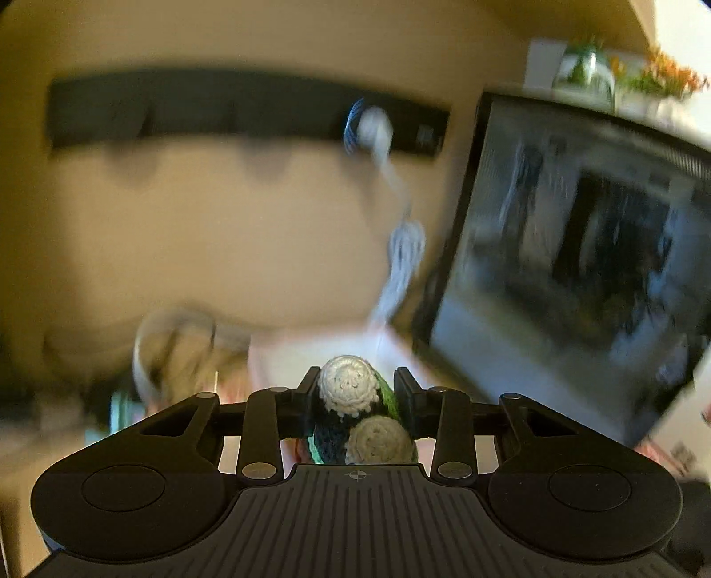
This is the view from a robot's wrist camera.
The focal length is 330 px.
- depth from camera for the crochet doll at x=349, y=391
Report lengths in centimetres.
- 11.2 cm.
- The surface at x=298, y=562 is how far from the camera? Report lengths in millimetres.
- 38 mm.
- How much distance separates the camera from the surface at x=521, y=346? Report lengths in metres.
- 0.372 m.
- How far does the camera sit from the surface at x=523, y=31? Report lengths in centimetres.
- 40.0 cm.
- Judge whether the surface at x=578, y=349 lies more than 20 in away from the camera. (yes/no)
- No.
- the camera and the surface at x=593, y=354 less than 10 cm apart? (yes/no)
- No.
